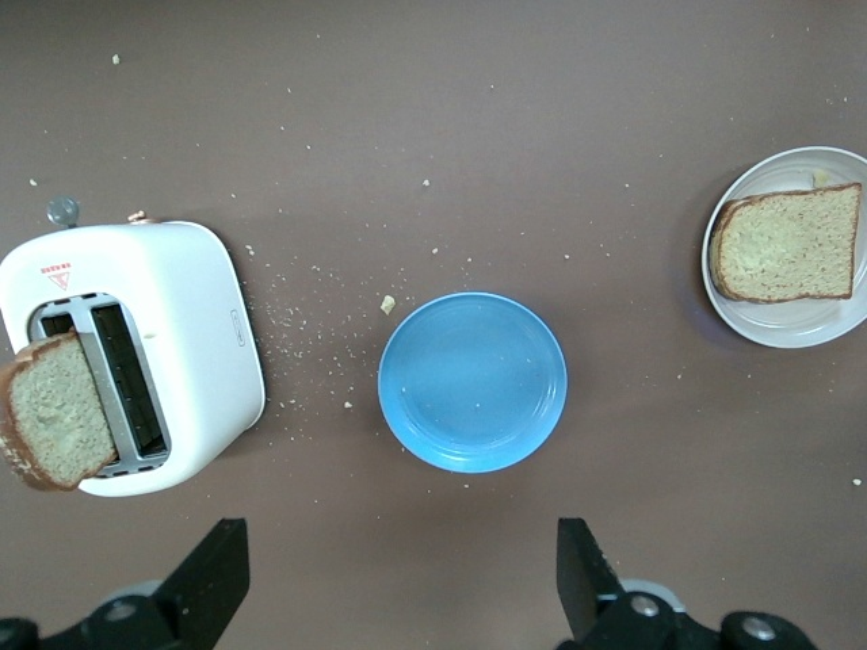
- If the two objects switched spots, which would shift right in the camera's view, the toaster at pixel (145,290) or the slice at pixel (780,244)?
[A] the slice
[B] the toaster
- [B] the toaster
- If this photo were mirrored by mistake, on which side of the toaster at pixel (145,290) would the slice at pixel (780,244) appear, right or left?
[A] right
[B] left
- [B] left
